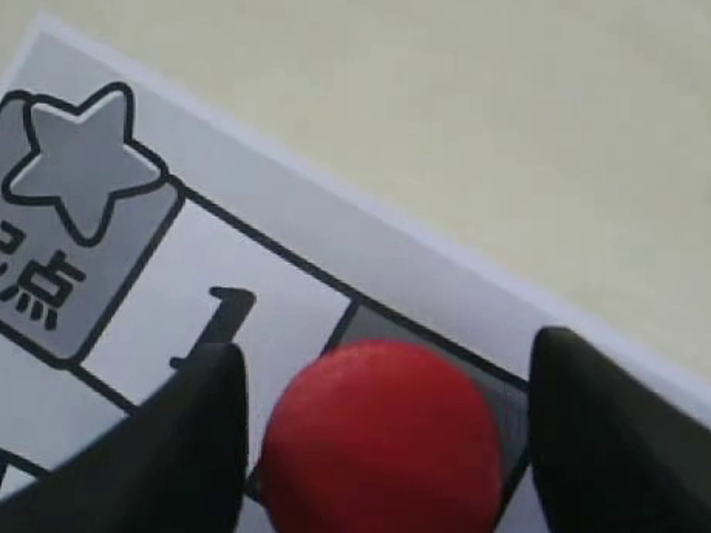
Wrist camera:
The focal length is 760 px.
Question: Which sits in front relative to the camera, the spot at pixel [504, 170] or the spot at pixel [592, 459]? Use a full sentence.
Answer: Between the spot at pixel [504, 170] and the spot at pixel [592, 459], the one that comes first in depth is the spot at pixel [592, 459].

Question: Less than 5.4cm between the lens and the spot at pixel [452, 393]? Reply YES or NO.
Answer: NO

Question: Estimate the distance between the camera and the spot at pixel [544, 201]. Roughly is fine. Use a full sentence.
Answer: The spot at pixel [544, 201] is at a depth of 16cm.

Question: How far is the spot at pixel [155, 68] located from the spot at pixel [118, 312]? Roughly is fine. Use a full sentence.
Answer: As the crow flies, the spot at pixel [155, 68] to the spot at pixel [118, 312] is 6cm.

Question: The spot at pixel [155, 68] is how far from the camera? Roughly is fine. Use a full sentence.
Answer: The spot at pixel [155, 68] has a depth from the camera of 18cm.

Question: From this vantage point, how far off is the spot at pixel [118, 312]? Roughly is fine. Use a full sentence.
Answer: In camera coordinates, the spot at pixel [118, 312] has a depth of 17cm.

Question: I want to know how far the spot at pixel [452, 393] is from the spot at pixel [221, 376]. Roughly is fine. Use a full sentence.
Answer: As the crow flies, the spot at pixel [452, 393] to the spot at pixel [221, 376] is 3cm.

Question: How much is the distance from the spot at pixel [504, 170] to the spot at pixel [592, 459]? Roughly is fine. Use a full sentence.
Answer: The real-world distance between the spot at pixel [504, 170] and the spot at pixel [592, 459] is approximately 8cm.

